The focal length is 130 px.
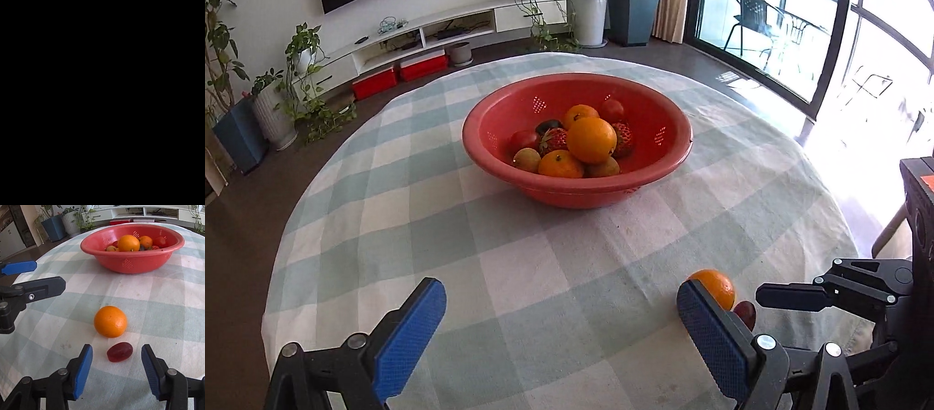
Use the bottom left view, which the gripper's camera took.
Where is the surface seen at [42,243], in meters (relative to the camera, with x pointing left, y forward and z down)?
(1.479, 2.613, -1.531)

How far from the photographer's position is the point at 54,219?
189.4 centimetres

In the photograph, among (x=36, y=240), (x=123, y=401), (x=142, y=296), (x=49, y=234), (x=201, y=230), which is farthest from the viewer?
(x=36, y=240)

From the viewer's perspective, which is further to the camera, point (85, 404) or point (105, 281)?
point (105, 281)

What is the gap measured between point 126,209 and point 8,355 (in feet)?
7.783

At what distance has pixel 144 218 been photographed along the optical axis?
1603 millimetres

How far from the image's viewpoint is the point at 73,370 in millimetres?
79

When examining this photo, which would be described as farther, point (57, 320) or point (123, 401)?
point (57, 320)

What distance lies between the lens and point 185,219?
1.190 meters

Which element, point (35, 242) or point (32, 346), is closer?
point (32, 346)

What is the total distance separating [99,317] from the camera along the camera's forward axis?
0.138m

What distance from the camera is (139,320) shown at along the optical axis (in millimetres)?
158

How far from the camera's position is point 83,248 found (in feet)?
0.658

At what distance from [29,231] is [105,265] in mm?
3303

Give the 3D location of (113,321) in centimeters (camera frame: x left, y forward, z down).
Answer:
(-1.1, 12.9, 1.4)

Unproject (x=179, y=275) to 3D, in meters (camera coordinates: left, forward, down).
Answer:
(-0.131, 0.192, -0.058)

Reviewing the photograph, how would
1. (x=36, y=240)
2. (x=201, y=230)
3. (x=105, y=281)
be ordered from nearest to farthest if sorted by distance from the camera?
(x=105, y=281) < (x=201, y=230) < (x=36, y=240)

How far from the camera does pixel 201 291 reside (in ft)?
0.520

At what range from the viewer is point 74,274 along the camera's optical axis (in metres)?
0.266

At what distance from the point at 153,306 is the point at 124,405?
12.8cm

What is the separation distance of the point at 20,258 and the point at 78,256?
3.054 m

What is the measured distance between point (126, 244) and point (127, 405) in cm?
22.6

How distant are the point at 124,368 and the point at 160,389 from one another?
69mm
